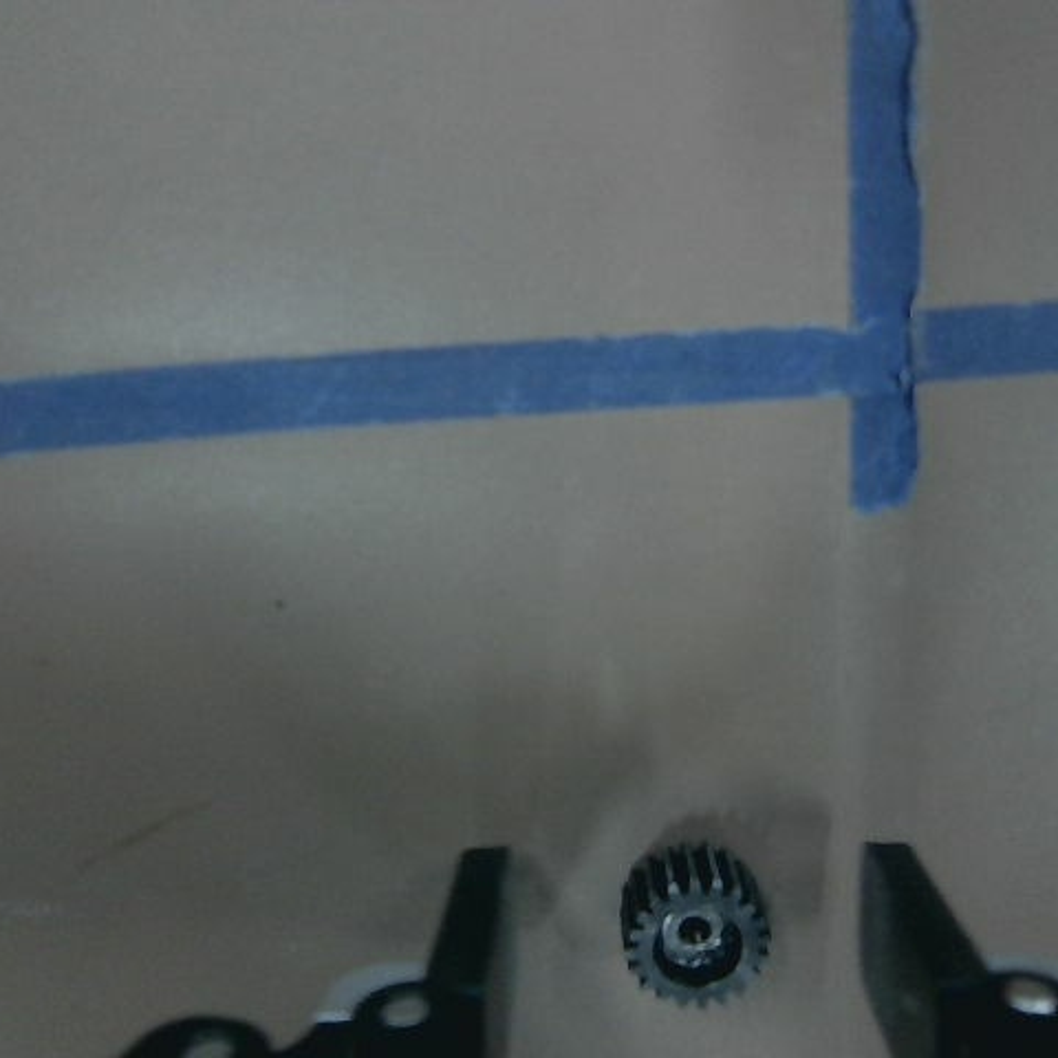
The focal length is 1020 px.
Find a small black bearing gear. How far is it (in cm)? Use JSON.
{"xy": [695, 924], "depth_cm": 15.5}
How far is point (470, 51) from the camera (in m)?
0.13
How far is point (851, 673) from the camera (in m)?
0.15
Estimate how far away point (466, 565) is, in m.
0.15
